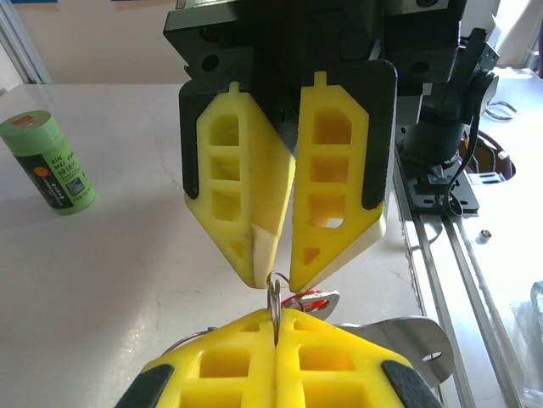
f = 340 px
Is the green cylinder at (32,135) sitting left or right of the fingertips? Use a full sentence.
The green cylinder at (32,135) lies to the gripper's left.
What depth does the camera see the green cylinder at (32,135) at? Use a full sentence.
The z-distance from the camera to the green cylinder at (32,135) is 12.5 inches.
